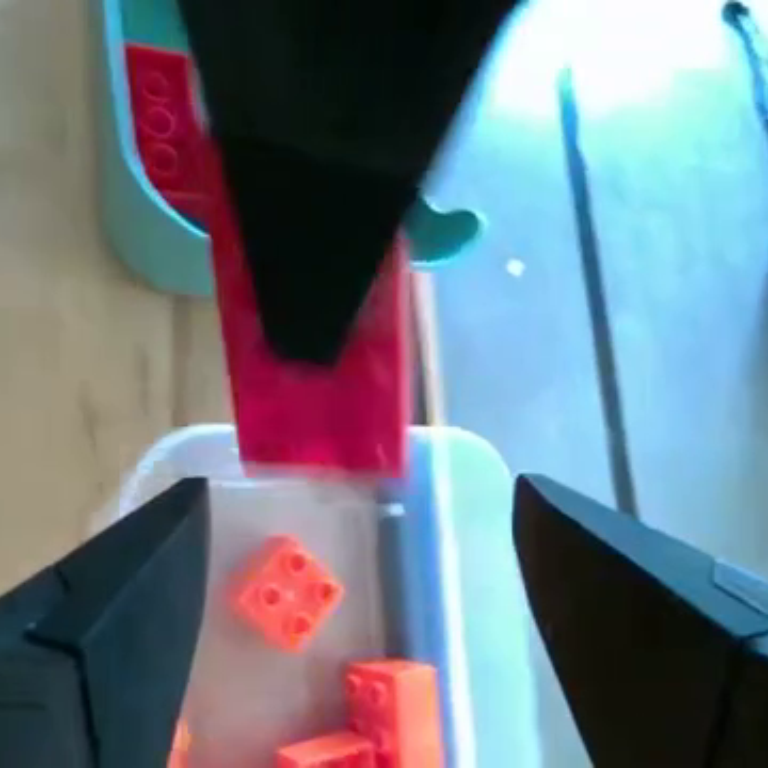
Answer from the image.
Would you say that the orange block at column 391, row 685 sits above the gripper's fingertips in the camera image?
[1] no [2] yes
[1] no

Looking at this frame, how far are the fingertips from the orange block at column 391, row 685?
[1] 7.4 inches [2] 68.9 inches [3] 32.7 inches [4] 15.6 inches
[1] 7.4 inches

